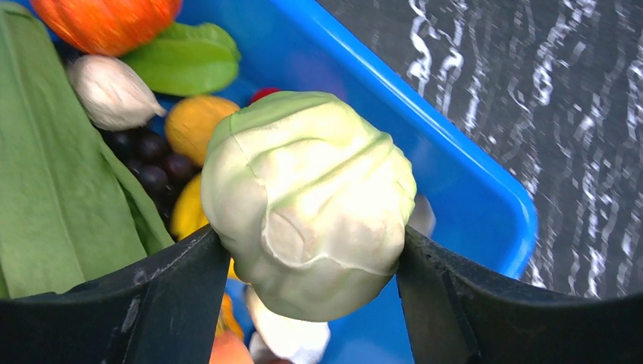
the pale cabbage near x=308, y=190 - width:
70 millimeters
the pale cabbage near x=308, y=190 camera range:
100 millimeters
